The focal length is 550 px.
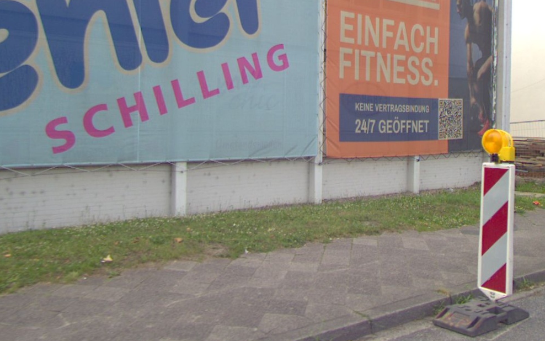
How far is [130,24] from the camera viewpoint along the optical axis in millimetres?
10556

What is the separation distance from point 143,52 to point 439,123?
9382 mm

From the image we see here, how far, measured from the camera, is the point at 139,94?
10.8 meters

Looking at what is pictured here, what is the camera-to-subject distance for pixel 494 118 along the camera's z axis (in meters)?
17.8

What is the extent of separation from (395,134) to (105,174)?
26.2ft

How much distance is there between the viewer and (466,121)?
17.0 metres

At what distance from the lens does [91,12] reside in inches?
399

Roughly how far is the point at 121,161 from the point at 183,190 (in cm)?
150

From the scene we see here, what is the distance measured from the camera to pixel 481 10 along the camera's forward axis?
17010 mm

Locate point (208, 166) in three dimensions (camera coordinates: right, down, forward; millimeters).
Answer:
(-1391, -83, 12202)

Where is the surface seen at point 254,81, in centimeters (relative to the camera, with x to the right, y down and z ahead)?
(-39, -194, 1233)

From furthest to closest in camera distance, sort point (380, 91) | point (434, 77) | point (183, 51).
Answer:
point (434, 77), point (380, 91), point (183, 51)

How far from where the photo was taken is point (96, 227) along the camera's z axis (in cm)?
1064

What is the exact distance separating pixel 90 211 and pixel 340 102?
6525 mm

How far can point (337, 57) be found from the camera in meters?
13.7

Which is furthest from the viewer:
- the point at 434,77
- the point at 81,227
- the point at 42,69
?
the point at 434,77

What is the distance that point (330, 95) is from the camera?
44.9 feet

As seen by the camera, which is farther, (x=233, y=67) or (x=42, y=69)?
(x=233, y=67)

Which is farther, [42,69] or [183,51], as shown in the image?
[183,51]

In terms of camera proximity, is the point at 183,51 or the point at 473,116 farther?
the point at 473,116

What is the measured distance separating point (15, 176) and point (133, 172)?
7.16ft

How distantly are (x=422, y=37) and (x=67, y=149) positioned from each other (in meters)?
10.2

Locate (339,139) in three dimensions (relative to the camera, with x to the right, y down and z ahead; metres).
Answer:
(1.72, -0.77, 13.94)
